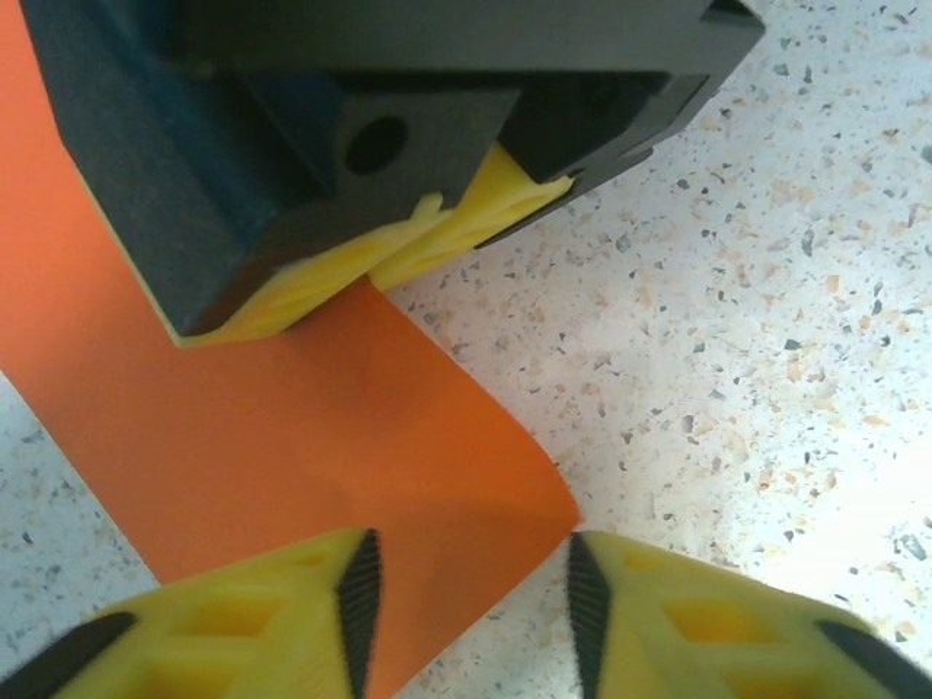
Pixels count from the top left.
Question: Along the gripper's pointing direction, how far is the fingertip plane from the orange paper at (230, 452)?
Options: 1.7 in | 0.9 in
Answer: 1.7 in

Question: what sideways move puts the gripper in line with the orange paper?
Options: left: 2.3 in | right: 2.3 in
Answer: left: 2.3 in

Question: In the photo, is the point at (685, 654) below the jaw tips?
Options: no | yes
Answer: yes

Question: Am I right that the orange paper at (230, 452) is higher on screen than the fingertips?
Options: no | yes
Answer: yes

